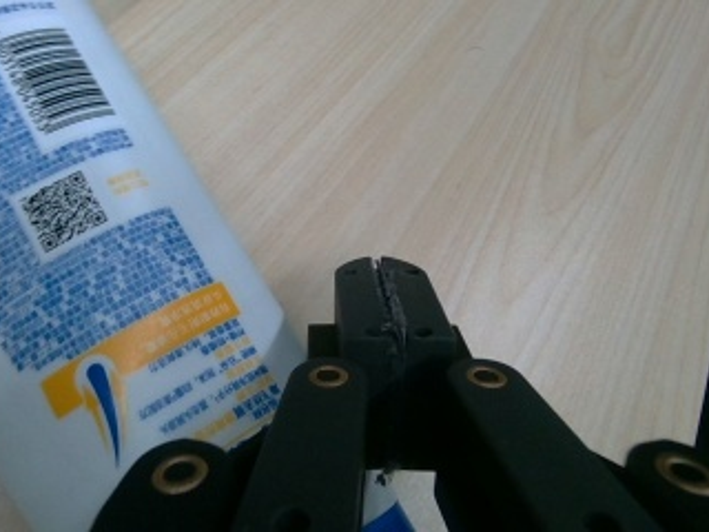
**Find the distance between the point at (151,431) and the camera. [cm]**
7.9 centimetres

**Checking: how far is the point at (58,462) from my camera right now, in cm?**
7.8 centimetres

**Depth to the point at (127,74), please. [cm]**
10.7 centimetres

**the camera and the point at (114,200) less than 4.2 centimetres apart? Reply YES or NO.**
NO

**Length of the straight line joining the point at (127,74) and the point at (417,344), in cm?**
8.9 centimetres

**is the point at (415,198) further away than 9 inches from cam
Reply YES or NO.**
NO

